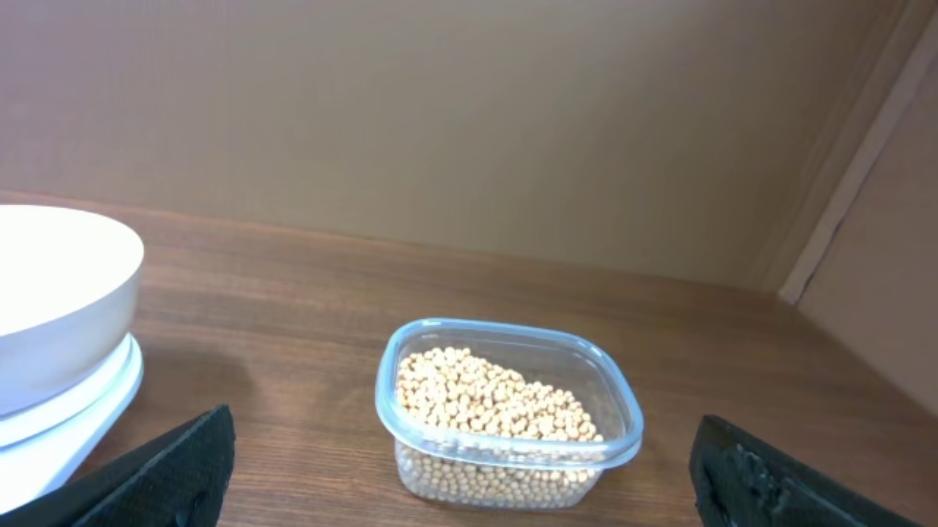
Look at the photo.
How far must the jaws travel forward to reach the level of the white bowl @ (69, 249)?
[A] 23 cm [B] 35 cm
[A] 23 cm
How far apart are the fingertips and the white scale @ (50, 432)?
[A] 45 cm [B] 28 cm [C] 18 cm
[B] 28 cm
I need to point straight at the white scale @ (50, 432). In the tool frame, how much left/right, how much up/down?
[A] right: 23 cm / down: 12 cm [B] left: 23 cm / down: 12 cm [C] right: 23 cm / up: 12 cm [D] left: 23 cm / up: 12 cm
[B] left: 23 cm / down: 12 cm
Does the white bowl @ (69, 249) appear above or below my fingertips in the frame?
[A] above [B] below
[A] above
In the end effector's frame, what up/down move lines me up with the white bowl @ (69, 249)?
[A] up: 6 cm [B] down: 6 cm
[B] down: 6 cm
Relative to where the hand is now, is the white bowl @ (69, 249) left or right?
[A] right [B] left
[B] left
